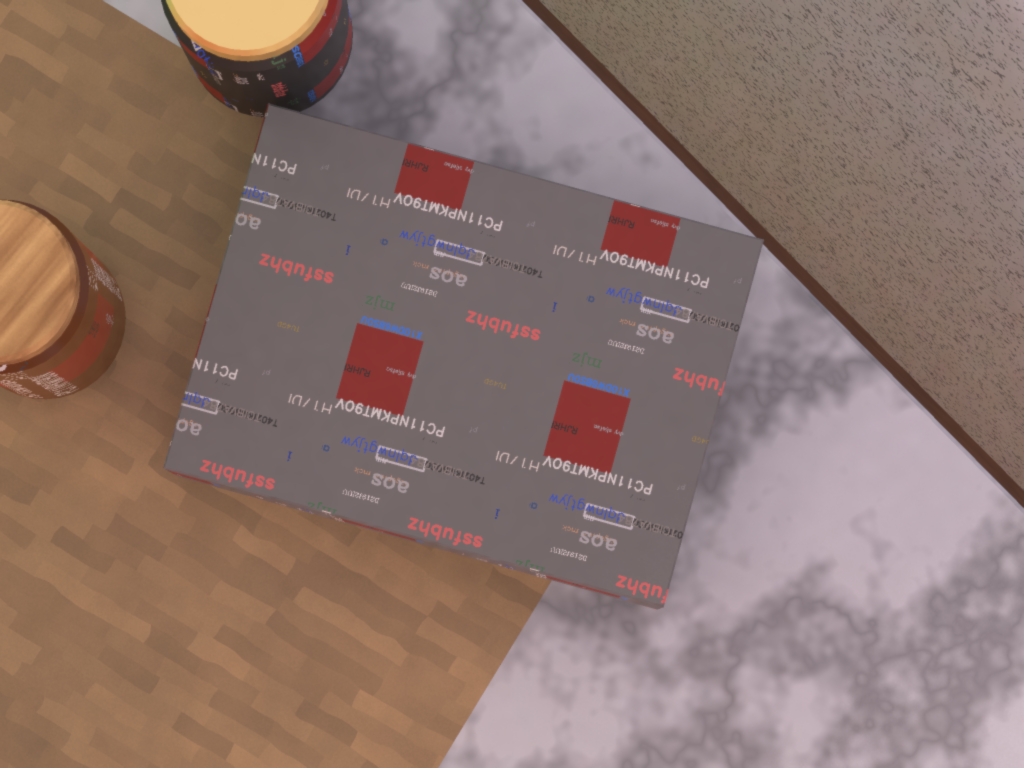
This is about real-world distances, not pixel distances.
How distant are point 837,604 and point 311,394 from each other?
9.66 inches

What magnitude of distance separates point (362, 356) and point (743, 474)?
178 millimetres

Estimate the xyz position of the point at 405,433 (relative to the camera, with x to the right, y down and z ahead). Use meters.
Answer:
(-0.044, 0.020, 1.329)

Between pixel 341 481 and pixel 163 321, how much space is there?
124 millimetres

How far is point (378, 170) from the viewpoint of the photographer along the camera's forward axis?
4.390 ft

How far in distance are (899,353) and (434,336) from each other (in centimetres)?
85.2

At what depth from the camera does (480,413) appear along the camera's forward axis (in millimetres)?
1329

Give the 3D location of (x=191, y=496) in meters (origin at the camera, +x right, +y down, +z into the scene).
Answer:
(-0.138, 0.048, 1.386)

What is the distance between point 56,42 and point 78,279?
0.607 ft

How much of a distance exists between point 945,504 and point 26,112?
1.416 feet

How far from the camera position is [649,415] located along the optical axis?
1329mm

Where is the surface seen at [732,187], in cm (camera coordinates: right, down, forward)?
(14.7, -13.1, 215.3)

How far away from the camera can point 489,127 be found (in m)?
1.40

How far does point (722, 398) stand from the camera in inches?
54.76

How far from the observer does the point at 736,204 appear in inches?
85.74

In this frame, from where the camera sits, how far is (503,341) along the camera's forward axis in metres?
1.33

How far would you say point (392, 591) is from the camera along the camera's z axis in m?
1.38

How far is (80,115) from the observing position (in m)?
1.40
